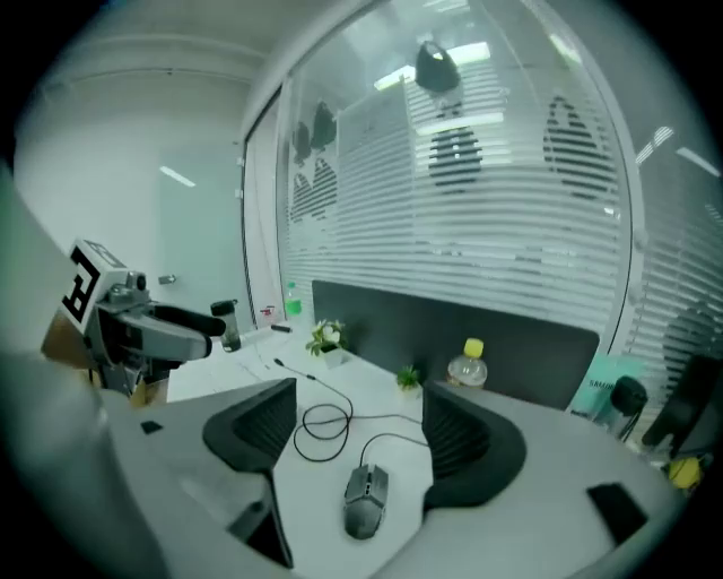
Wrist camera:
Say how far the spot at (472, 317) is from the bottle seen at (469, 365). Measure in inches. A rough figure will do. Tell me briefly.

Straight line: 4 in.

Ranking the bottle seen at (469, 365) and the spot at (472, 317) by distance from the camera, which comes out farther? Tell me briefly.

The spot at (472, 317) is the farther one.

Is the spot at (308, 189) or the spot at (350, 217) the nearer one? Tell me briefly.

It looks like the spot at (350, 217) is nearer.

